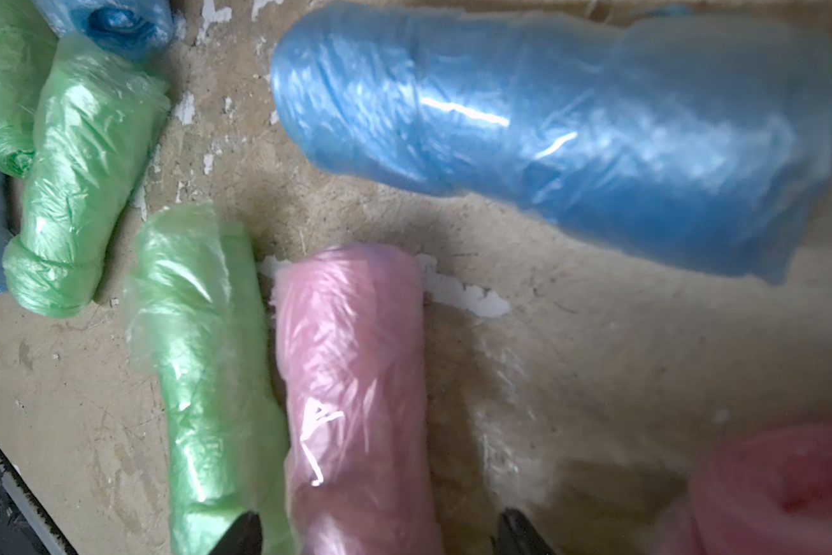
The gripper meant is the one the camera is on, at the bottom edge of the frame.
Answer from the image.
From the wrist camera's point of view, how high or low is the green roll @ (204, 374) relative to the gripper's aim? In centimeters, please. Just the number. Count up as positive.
1
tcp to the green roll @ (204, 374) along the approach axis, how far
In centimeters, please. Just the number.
4
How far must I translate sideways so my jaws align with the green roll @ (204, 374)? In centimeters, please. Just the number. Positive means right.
-5
